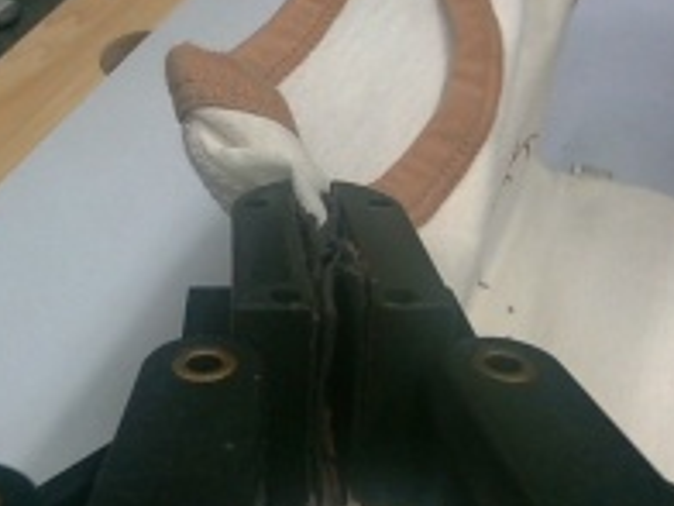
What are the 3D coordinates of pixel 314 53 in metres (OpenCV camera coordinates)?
(-0.005, -0.044, 0.162)

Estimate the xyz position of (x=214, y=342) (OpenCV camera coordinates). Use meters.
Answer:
(-0.013, 0.009, 0.078)

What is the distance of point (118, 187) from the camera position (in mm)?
359

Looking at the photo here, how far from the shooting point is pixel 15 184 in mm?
361

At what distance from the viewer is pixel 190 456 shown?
6.2cm

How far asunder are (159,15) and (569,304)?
32.0cm

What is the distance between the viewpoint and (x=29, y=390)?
293mm

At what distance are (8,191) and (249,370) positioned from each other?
1.076 ft

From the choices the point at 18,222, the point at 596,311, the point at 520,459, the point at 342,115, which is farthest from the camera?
the point at 18,222

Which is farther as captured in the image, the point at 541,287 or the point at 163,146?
the point at 163,146

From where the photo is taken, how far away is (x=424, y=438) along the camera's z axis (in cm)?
8.1

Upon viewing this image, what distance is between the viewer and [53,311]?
12.42 inches

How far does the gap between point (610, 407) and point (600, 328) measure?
0.034m

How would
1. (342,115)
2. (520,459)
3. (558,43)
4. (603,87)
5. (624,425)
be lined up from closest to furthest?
(520,459) < (342,115) < (558,43) < (624,425) < (603,87)

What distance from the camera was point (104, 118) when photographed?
15.35 inches

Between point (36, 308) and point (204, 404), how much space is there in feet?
0.909

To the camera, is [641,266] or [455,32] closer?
[455,32]

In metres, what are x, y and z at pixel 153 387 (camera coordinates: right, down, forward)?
(-0.018, 0.013, 0.070)

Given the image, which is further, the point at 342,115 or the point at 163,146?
the point at 163,146

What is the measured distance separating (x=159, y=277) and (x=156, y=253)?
0.045 feet

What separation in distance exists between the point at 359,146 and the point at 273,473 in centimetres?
9.2

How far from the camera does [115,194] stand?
356mm

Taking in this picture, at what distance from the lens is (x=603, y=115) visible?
1.263 feet
